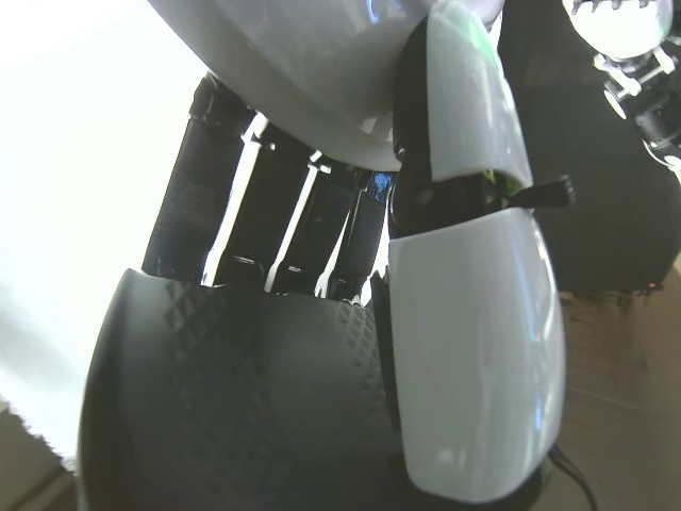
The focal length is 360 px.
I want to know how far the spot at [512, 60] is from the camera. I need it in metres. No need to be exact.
The spot at [512, 60] sits about 0.85 meters away.
